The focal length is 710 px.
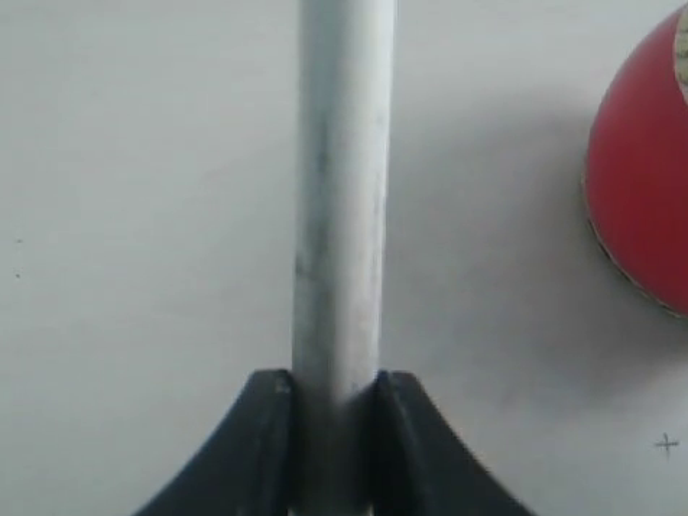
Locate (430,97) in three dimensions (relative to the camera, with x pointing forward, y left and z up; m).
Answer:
(0.355, -0.043, 0.080)

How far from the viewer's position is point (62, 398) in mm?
271

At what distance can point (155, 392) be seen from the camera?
0.276 metres

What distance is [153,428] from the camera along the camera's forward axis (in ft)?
0.885

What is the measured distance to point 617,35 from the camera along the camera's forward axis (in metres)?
0.388

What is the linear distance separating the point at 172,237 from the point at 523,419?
163mm

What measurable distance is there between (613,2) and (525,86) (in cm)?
8.7

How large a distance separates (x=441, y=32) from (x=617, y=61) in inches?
3.74

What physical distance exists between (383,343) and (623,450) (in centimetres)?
10.2

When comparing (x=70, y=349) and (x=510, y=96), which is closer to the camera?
(x=70, y=349)

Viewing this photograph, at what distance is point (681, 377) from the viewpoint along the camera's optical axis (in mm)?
304

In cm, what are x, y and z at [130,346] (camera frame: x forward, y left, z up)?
(28.2, 8.4, -3.5)

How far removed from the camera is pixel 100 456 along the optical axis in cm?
26.4

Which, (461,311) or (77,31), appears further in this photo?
(77,31)

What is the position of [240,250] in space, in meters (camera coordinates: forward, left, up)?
(0.306, 0.045, 0.003)

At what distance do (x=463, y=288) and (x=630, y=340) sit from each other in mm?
74

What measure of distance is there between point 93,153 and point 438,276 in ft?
0.539

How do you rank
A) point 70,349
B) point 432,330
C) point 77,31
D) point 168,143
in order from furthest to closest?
point 77,31, point 168,143, point 432,330, point 70,349

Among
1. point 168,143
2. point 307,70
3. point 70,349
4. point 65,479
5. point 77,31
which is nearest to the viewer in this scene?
point 307,70

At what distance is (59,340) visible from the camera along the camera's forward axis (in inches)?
11.04

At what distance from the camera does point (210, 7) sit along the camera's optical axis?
1.198 ft

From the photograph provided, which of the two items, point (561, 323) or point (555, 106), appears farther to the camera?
point (555, 106)

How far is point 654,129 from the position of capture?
25.8cm
